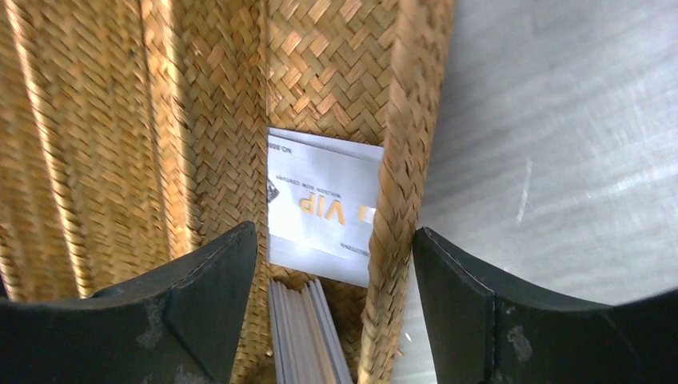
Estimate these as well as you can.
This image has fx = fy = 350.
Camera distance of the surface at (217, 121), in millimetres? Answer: Roughly 152 mm.
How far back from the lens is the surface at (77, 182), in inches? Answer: Estimated at 6.6 in.
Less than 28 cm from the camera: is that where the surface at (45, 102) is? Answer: yes
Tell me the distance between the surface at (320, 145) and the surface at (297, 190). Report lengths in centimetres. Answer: About 2.8 cm, straight-line.
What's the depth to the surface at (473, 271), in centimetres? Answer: It's 9.3 cm away.
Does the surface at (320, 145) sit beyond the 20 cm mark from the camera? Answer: no
